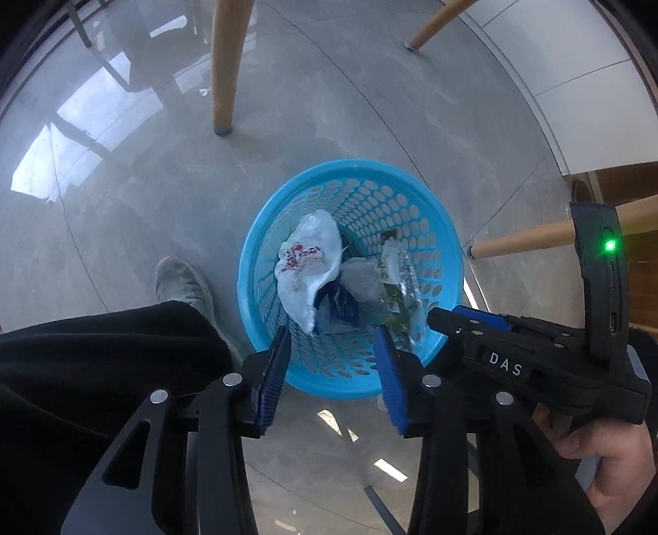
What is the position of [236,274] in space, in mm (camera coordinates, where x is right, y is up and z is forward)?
(-177, -5, 450)

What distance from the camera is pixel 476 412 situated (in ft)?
0.20

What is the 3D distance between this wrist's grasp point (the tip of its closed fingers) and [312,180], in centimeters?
17.4

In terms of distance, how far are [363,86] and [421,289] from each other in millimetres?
500

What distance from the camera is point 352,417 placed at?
20.58 inches

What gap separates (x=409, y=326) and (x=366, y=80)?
57.1 centimetres

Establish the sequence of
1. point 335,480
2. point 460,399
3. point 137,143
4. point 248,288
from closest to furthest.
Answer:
point 460,399 < point 248,288 < point 137,143 < point 335,480

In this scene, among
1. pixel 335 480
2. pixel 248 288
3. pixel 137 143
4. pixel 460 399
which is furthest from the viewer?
pixel 335 480

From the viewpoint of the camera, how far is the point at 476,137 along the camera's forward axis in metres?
0.58

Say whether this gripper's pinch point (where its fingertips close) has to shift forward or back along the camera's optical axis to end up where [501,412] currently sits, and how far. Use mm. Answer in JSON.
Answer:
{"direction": "back", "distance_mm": 76}

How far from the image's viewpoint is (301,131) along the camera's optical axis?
0.47m

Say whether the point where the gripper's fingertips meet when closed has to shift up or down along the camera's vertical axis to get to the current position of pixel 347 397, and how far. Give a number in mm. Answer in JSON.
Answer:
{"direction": "down", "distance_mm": 102}

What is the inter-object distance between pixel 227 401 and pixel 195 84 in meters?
0.64

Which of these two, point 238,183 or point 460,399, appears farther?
point 238,183

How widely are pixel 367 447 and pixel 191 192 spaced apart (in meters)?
0.72

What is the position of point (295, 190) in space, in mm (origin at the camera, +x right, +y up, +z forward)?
(-36, 83, 248)

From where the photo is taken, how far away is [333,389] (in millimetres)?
252

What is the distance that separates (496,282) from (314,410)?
586mm

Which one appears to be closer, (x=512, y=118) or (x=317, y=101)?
(x=317, y=101)

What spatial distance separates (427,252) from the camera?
335 millimetres

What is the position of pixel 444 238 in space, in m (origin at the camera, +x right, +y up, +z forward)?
(0.147, 0.042, 0.303)

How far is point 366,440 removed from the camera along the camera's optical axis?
1.762ft

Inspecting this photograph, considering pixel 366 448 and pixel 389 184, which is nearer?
pixel 389 184

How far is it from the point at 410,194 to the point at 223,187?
1.135 feet

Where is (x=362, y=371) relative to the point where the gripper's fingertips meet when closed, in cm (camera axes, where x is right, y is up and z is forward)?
(3.9, -8.9, 16.6)

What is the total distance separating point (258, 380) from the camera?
0.08 metres

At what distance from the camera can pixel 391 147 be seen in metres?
0.51
